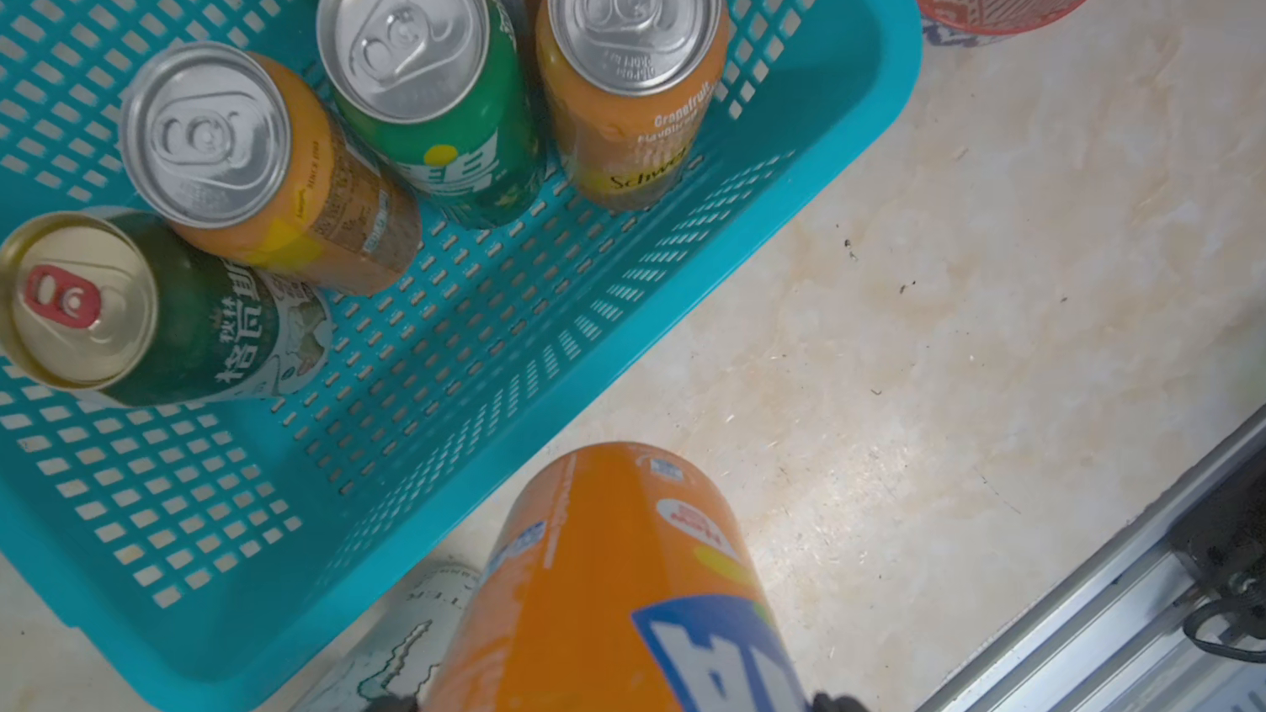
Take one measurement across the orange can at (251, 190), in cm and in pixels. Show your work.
True size ≈ 5.8 cm
Opposite edges: (195, 246), (329, 115)
Size in pixels = sqrt((329 - 195)^2 + (246 - 115)^2) = 187 px
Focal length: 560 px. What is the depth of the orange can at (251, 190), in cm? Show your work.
Distance from the camera = focal length * true size / size in pixels = 560 * 5.8 / 187 = 17.4 cm
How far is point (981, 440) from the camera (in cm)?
29.5
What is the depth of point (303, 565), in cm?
25.7
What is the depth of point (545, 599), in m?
0.088
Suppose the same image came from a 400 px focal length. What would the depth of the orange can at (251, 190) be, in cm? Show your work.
Distance from the camera = focal length * true size / size in pixels = 400 * 5.8 / 187 = 12.4 cm
